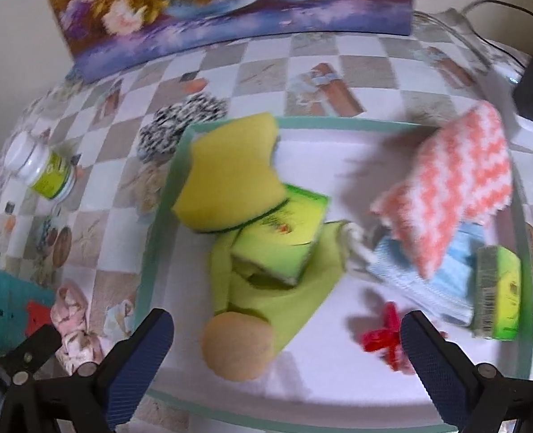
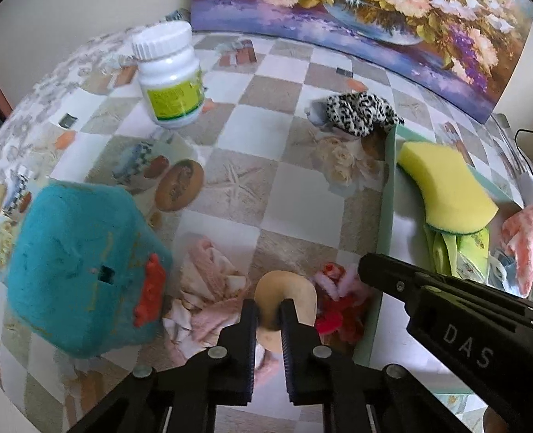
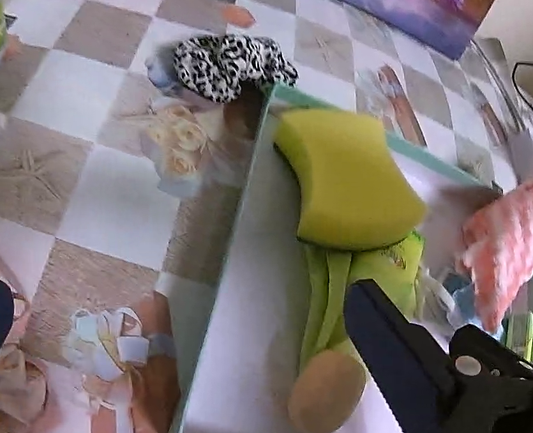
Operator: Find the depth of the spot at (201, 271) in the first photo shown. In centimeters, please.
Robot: ~21.2 centimetres
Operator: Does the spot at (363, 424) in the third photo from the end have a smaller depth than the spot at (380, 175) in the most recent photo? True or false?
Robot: True
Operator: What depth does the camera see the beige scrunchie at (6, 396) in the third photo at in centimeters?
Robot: ~13.9 centimetres
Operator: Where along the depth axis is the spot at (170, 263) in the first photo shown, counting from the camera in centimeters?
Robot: ~22.0 centimetres
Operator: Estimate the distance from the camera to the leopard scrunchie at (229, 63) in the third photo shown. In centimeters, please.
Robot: ~24.5 centimetres
